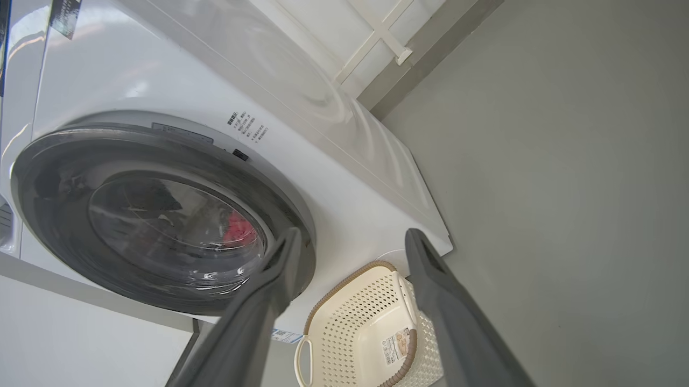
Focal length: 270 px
* **further back: point column 398, row 221 or point column 310, row 307:** point column 310, row 307
* **point column 567, row 34 distance from point column 360, row 340 (centimeters):** 92.7
* **sensor-to-point column 360, row 340 distance (centimeters):** 67.2
* **camera-to-point column 60, row 260 distance (centimeters):** 45.4
* **point column 567, row 34 z distance from camera (centimeters):** 62.0
* **closer: point column 593, row 142 or point column 180, row 301:** point column 593, row 142
* **point column 398, row 221 / point column 593, row 142 distance (centimeters):** 39.0
